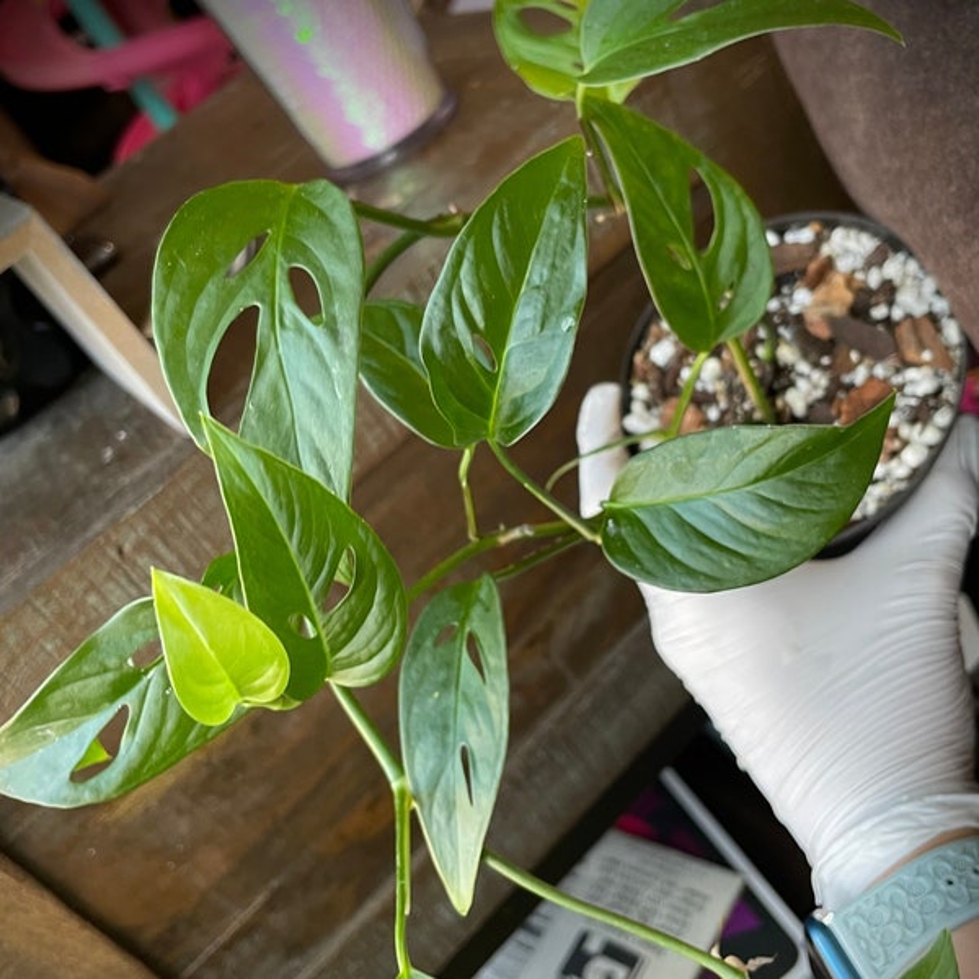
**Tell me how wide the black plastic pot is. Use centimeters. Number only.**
12

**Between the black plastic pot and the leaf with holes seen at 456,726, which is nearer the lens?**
leaf with holes

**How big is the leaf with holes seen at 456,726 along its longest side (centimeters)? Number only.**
9

